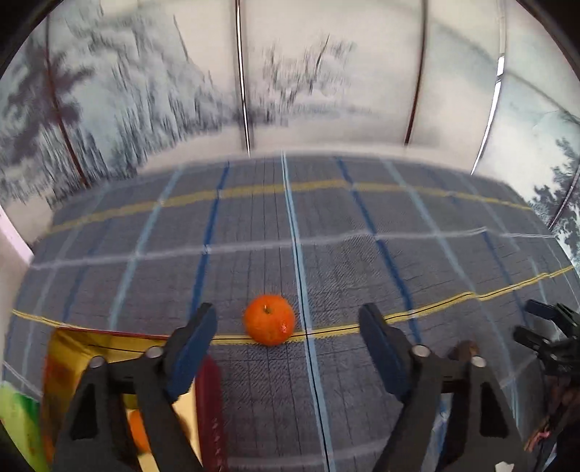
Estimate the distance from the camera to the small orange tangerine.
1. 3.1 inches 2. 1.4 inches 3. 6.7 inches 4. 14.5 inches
3
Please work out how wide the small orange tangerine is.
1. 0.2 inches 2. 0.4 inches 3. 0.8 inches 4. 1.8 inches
4
